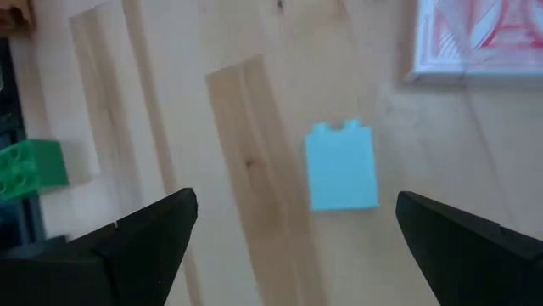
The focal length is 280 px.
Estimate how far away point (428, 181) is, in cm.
14.0
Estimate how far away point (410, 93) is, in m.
0.144
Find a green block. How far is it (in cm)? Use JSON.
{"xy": [30, 168], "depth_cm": 17.3}
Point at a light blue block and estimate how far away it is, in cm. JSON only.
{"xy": [341, 167], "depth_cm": 13.6}
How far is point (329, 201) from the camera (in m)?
0.136
